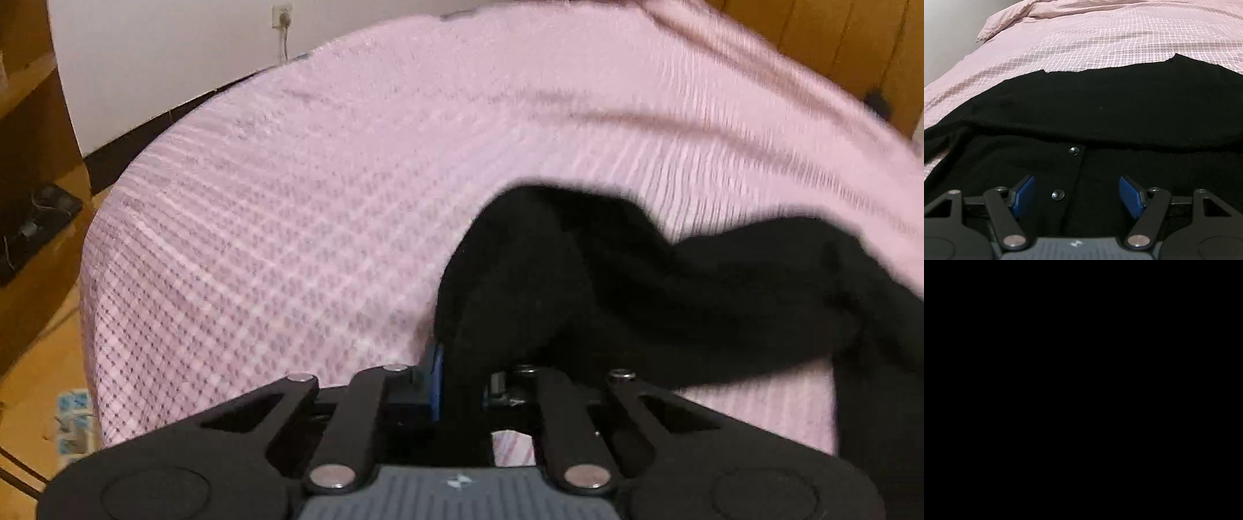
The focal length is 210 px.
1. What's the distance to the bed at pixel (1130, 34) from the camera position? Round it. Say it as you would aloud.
Nineteen inches.
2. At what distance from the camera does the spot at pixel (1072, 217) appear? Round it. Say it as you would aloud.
Seven inches.
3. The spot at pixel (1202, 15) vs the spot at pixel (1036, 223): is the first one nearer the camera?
No.
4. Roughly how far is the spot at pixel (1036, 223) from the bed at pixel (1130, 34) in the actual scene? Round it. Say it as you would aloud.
Eighteen inches.
